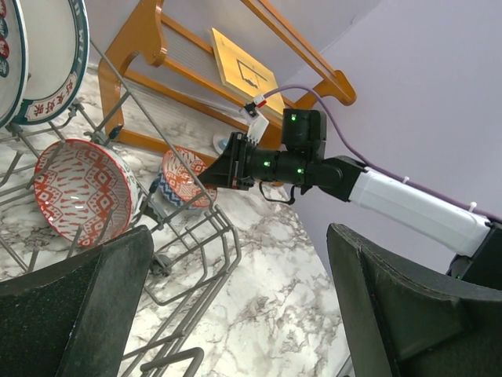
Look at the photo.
1. To bring the plate located at (56,23) to the middle of the view, should the viewport pan left or right? Return JSON.
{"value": "left"}
2. For a narrow frame that holds only half the photo, left or right, which half should go in so the part of the plate located at (56,23) is included? Return JSON.
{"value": "left"}
